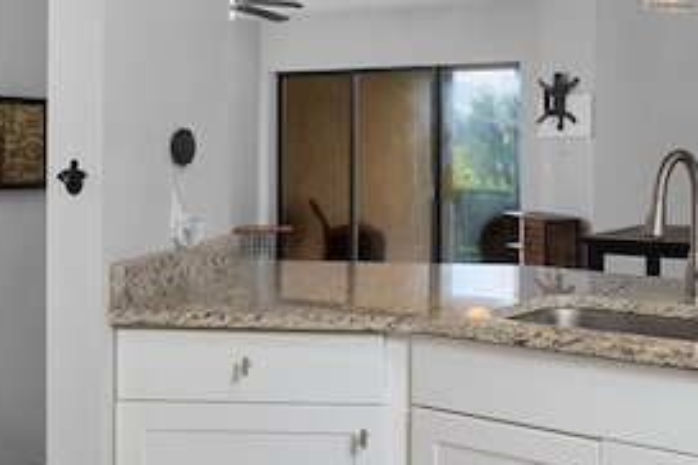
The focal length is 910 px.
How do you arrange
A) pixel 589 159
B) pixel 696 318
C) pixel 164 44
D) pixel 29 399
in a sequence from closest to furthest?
1. pixel 696 318
2. pixel 164 44
3. pixel 29 399
4. pixel 589 159

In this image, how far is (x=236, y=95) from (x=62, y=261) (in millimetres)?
5516

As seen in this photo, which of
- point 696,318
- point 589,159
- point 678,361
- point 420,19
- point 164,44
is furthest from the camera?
point 420,19

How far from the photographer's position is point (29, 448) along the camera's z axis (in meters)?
3.73

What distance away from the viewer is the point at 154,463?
225cm

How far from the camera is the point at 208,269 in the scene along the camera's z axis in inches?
103

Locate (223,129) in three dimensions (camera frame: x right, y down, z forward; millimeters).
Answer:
(-353, -306, 2723)

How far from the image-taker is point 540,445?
185cm

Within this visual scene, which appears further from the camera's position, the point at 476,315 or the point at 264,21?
the point at 264,21

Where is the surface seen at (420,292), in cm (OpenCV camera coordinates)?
(19, 15, 238)

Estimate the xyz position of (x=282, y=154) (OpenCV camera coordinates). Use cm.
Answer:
(-53, -66, 772)

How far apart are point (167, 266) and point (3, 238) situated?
1389mm

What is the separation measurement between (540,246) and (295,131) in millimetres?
2722

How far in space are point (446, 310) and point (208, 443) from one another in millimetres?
610

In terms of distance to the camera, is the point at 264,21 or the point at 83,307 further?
the point at 264,21

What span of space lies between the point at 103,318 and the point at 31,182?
1.57m

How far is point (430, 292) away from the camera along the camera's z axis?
2.38m

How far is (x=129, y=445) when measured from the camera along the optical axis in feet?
7.41

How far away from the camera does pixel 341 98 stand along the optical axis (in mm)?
7319

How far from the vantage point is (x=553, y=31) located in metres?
5.93

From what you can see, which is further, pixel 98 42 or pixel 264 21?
pixel 264 21

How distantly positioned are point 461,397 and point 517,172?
181 inches

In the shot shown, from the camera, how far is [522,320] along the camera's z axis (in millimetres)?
2061
